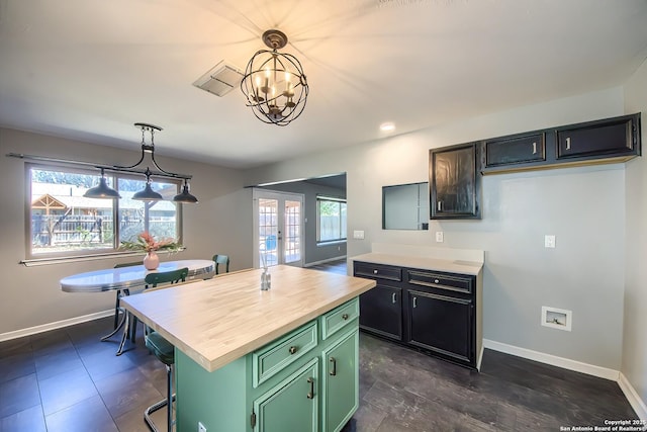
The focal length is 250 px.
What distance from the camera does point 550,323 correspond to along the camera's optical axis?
242cm

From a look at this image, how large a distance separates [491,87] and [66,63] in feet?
10.7

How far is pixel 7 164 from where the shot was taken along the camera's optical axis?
9.89 feet

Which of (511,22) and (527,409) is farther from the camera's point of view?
(527,409)

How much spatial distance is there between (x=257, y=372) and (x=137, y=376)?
6.72 ft

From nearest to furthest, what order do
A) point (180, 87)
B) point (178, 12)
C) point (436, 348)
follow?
point (178, 12)
point (180, 87)
point (436, 348)

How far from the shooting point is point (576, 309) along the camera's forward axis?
7.55ft

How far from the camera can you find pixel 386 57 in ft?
5.66

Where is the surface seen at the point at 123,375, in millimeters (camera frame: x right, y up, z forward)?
(-1820, -1456, 2279)

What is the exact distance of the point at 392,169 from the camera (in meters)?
3.38

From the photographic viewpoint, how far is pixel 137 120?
110 inches

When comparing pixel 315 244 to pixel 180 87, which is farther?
pixel 315 244

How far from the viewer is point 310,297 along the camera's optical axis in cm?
145

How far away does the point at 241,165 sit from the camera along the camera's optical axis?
5.15 m

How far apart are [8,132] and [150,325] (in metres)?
3.87

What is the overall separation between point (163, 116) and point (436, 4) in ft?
8.85

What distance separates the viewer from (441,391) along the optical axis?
206 centimetres

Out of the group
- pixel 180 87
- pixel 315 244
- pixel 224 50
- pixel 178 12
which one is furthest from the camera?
pixel 315 244

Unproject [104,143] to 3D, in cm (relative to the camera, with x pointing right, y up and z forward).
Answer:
(-314, 104, 358)

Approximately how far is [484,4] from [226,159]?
13.8 ft

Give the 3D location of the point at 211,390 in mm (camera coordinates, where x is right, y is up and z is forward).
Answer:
(-514, -800, 1151)

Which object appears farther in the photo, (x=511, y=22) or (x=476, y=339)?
(x=476, y=339)

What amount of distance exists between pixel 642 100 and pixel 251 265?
5946 mm
